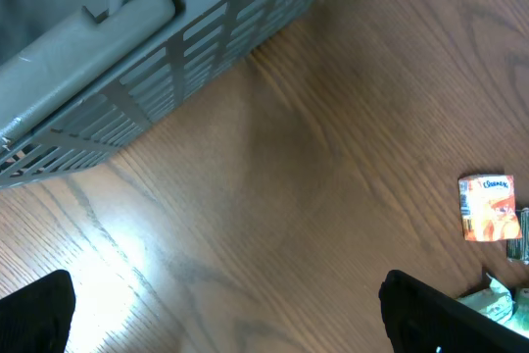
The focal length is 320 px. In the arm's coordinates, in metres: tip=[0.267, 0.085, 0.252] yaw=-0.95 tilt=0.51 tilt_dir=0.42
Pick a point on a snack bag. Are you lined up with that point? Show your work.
Snack bag: at (487, 190)
Spot straight below the gripper: (197, 217)
Error right in the picture ≈ 0.324 m
Error up in the picture ≈ 0.033 m
Picture right, in the arm's axes = (cos(yaw), sin(yaw)) = (cos(-0.95), sin(-0.95)) = (0.582, -0.813)
Picture up, in the arm's axes = (-sin(yaw), cos(yaw)) = (0.813, 0.582)
Move = error right × picture right + error up × picture up = 0.324 × (0.582, -0.813) + 0.033 × (0.813, 0.582) = (0.215, -0.244) m
Target = tip + move = (0.267, 0.085) + (0.215, -0.244) = (0.482, -0.159) m
Distance to move = √(0.215² + (-0.244)²) = 0.325 m
Lined up (within 0.02 m)? 0.325 ≥ 0.02, so no
